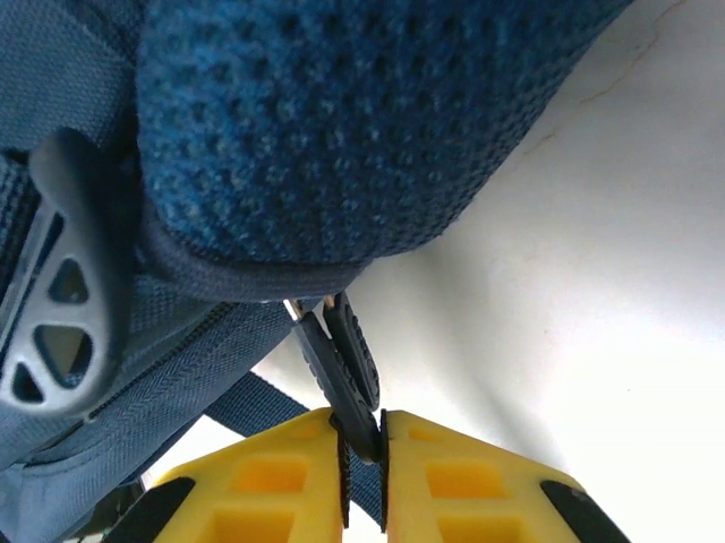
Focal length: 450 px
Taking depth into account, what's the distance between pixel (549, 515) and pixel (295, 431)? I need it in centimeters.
4.3
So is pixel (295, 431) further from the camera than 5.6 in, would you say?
no
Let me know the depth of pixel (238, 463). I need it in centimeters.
6.8
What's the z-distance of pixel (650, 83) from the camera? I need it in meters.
0.114
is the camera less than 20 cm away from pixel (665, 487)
yes
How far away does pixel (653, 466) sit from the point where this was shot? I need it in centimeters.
13.6
